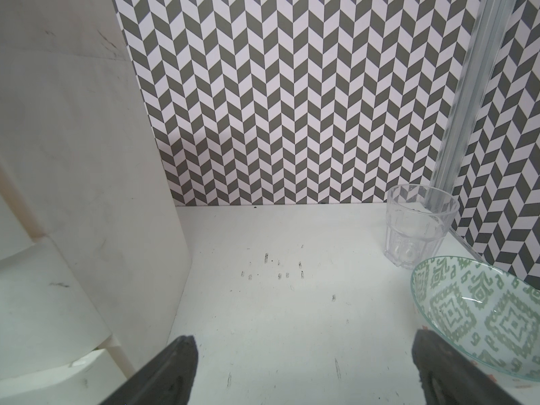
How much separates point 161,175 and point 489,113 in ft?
1.632

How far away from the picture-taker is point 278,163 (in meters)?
0.465

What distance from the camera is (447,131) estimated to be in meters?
0.417

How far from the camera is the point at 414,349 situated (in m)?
0.084

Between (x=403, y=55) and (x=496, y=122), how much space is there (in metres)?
0.177

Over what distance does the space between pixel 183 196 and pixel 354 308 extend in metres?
0.399

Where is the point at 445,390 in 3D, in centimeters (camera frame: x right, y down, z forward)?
(5.5, 5.5, 6.6)

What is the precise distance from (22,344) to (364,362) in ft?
0.796

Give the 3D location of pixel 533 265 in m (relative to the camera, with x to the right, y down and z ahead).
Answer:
(0.352, 0.078, 0.279)

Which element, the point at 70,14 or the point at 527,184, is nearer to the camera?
the point at 70,14

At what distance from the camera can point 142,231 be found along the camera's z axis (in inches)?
7.88

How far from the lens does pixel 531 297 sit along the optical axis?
188 millimetres

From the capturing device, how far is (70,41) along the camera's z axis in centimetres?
14.6

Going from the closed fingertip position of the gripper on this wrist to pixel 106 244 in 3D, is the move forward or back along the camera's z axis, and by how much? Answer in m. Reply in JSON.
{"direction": "forward", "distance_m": 0.062}

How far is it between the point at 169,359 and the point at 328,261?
0.907 ft

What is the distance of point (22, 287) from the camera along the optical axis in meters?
0.114

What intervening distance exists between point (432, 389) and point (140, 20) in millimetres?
519

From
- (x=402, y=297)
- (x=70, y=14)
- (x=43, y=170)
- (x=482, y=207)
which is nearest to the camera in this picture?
(x=43, y=170)

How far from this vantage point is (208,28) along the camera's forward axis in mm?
380

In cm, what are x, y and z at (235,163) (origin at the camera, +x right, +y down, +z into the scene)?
(-6.8, -7.3, 46.9)

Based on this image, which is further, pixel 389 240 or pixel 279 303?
pixel 389 240

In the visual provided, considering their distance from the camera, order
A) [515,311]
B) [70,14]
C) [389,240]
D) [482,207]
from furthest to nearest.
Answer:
[482,207] > [389,240] > [515,311] > [70,14]

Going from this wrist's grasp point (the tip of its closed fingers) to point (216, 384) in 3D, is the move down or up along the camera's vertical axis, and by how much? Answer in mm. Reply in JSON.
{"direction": "down", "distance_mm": 94}

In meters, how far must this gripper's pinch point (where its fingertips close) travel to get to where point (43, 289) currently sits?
0.127

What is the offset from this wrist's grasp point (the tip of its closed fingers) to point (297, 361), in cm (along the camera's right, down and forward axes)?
(1.5, 8.6, 11.6)

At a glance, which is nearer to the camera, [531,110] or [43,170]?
[43,170]

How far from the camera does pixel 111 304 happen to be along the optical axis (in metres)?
0.151
